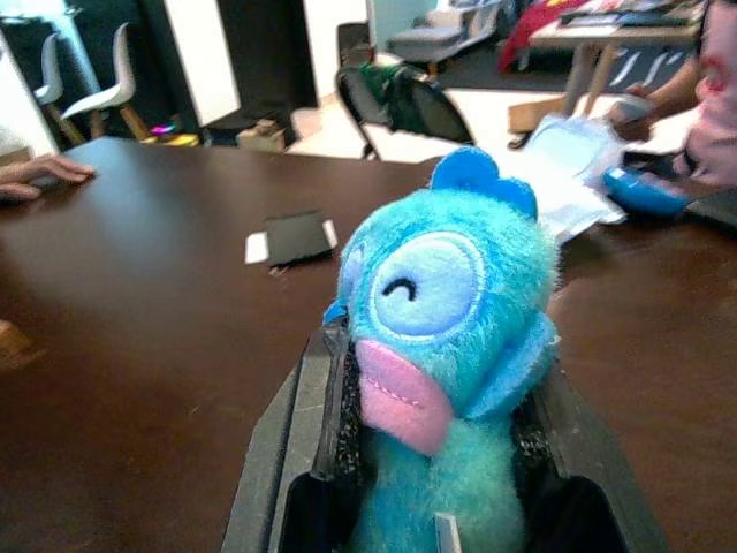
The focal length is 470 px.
### Relative to the spot at (x=461, y=220), how far back does the spot at (x=693, y=432) sit, in centimeters? Just the number.
15.7

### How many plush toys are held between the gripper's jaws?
There is one plush toy between the jaws.

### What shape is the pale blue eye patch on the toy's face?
The eye patch is round, close to an oval.

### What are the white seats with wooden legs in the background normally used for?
They are normally used for sitting on.

### depth from camera for the plush toy at (x=442, y=298)
(in centimeters) Just the number.
7.7

### What is the Euclidean distance between the plush toy at (x=442, y=298) and the spot at (x=693, y=432), in centimeters? Just the number.
24.2

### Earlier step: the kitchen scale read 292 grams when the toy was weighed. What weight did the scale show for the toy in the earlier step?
The scale showed 292 grams.

